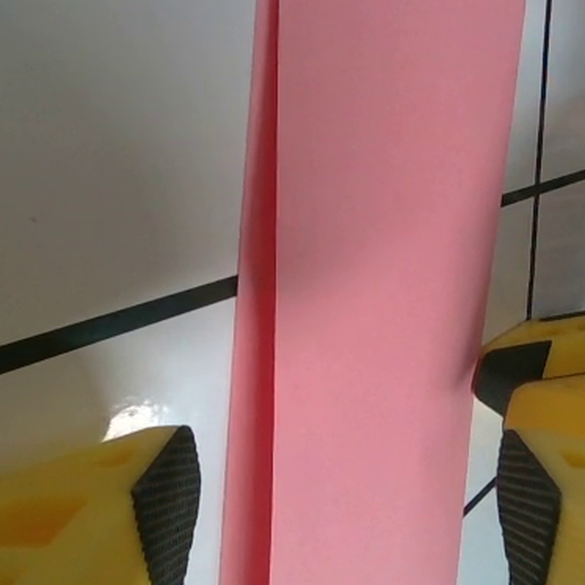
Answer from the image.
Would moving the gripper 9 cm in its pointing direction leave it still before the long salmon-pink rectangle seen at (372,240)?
no
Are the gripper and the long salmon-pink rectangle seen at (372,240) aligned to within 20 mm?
yes
